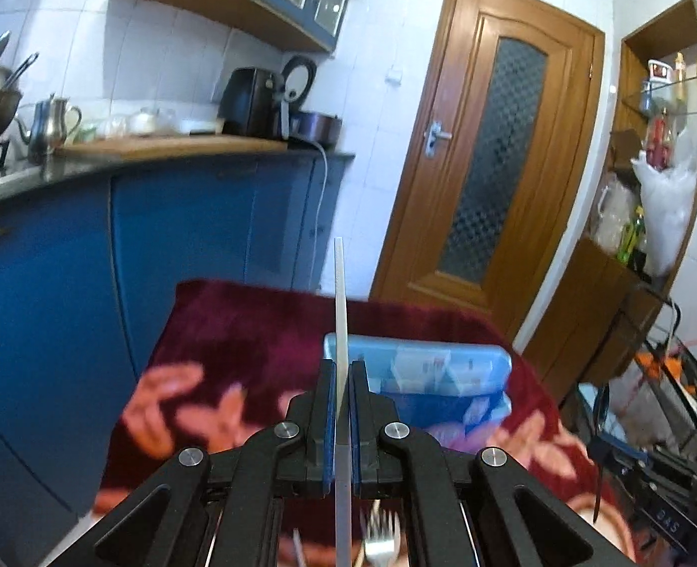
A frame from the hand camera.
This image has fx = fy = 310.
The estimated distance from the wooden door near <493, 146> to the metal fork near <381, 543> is 150.7 cm.
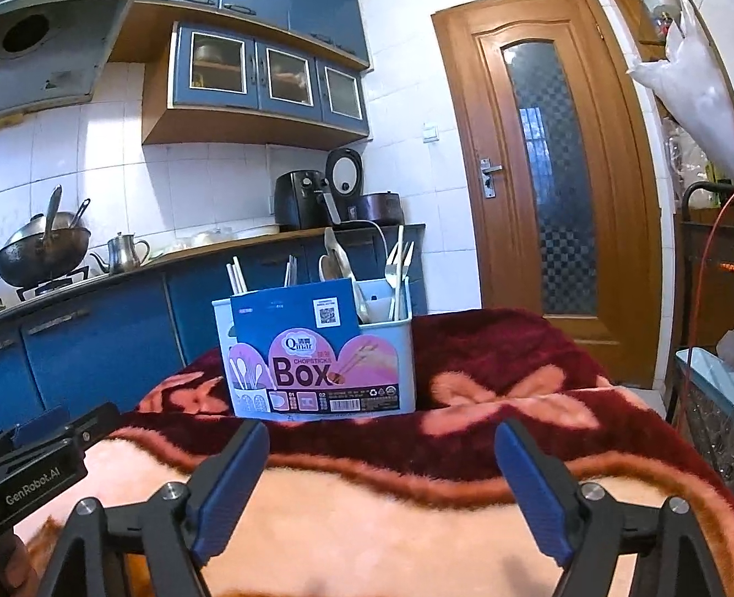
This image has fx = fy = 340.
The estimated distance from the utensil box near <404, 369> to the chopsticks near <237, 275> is 21.7 cm.
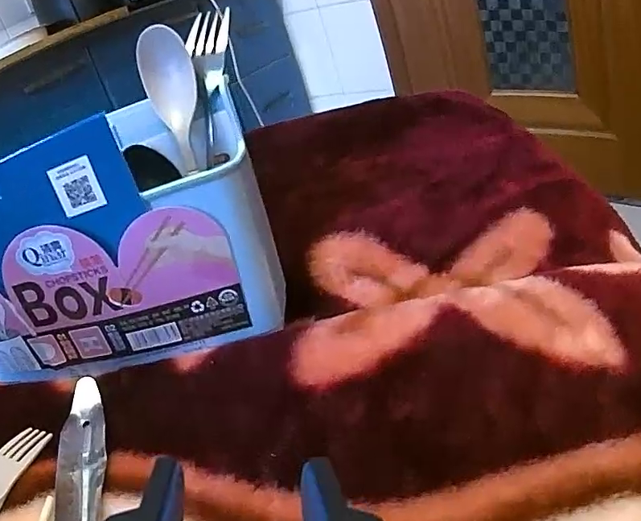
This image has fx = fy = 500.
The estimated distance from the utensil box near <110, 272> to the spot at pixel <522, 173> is 25.0 cm.
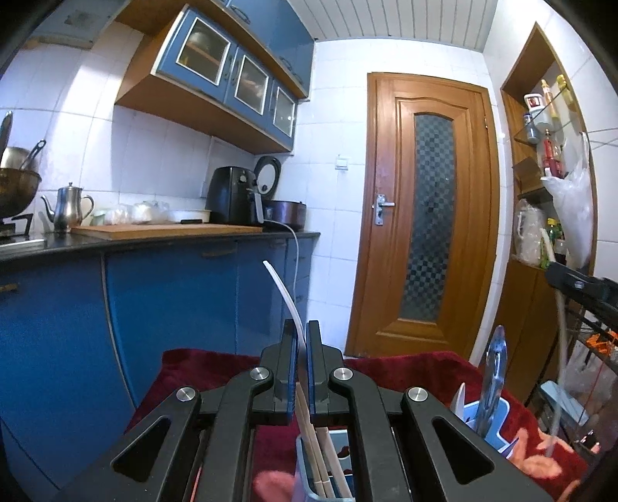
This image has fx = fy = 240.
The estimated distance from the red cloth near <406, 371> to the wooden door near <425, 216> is 110.9 cm.
